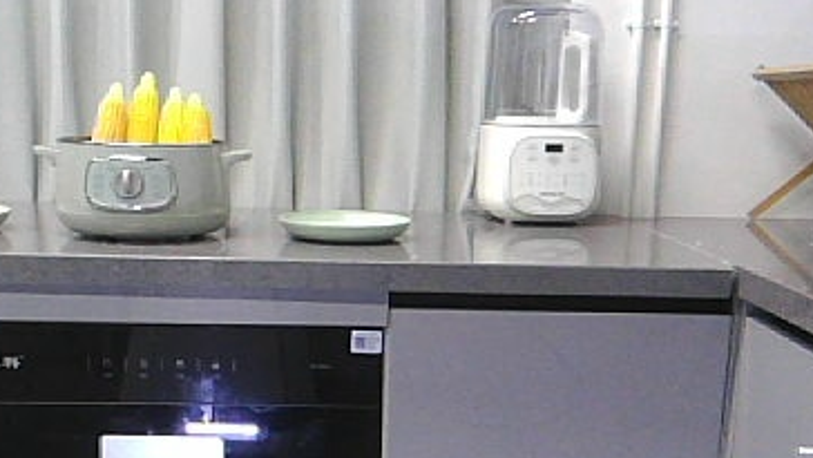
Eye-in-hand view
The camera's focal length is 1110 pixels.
Query: What distance separates the white blender from the camera? A rough figure will do. Answer in a sentence.
Result: Its depth is about 1.8 m.
Query: What is the longest dimension of the white blender? A rough figure will do. Tell me briefly.
Result: Maybe 0.4 m.
